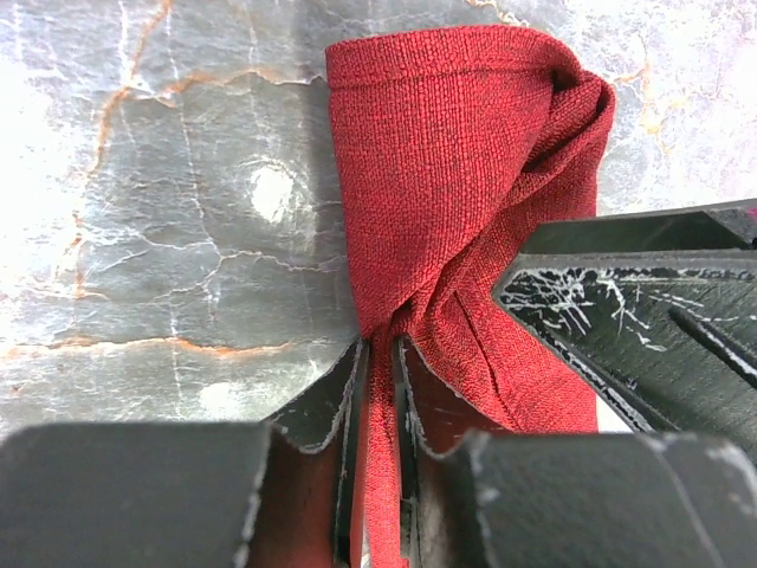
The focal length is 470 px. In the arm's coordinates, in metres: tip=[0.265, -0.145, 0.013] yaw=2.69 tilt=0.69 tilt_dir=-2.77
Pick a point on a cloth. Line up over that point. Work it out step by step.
Cloth: pixel (468, 130)
Spot straight below the gripper: (380, 343)
Offset right in the picture: about 0.012 m
Offset up in the picture: about 0.066 m
Picture right, in the arm's axes = (cos(yaw), sin(yaw)) = (cos(2.69), sin(2.69)) = (-0.900, 0.436)
Picture up, in the arm's axes = (-sin(yaw), cos(yaw)) = (-0.436, -0.900)
Move = offset right * picture right + offset up * picture up = 0.012 * (-0.900, 0.436) + 0.066 * (-0.436, -0.900) = (-0.040, -0.054) m
Target = tip + move = (0.265, -0.145) + (-0.040, -0.054) = (0.225, -0.199) m
Length of the move = sqrt((-0.040)^2 + (-0.054)^2) = 0.067 m
Already lined up (within 0.02 m)? 0.067 >= 0.02, so no
